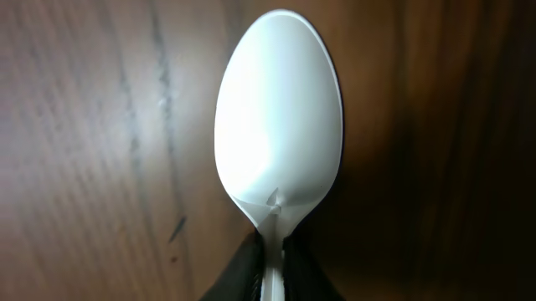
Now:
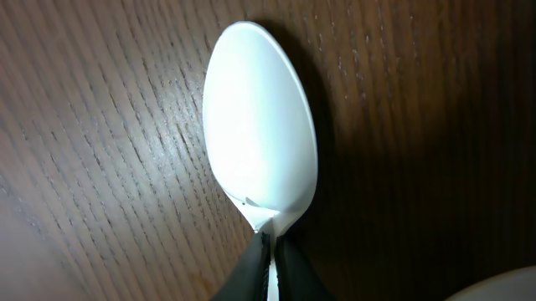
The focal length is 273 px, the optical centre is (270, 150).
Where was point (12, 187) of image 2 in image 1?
[413, 146]
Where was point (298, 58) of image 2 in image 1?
moved
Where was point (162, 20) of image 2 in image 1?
out of view
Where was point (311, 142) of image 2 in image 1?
moved
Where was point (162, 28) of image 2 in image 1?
out of view
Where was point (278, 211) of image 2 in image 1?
moved
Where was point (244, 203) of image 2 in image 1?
moved
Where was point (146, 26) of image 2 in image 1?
out of view
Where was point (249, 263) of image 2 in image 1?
on the gripper
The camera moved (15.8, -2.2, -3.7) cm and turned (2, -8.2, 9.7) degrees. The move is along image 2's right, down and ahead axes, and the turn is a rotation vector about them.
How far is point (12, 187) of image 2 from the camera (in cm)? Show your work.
Match in image 1: (413, 146)
Lens distortion: small
Without the rotation = (413, 146) rotated by (-2, 8.2, -9.7) degrees = (465, 126)
Disparity in x = 465 - 12 = 453 px
Pixels from centre = 465 - 270 = 195 px
Depth = (focal length × move right - pixels from centre × move ahead) / disparity = (273 × 15.8 - 195 × (-3.7)) / 453 = (4313.4 - (-721.5)) / 453 = 5034.9 / 453 = 11.1 cm
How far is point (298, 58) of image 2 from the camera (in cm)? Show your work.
Match in image 1: it moved, so can't triangulate
Depth ≈ 7.6 cm
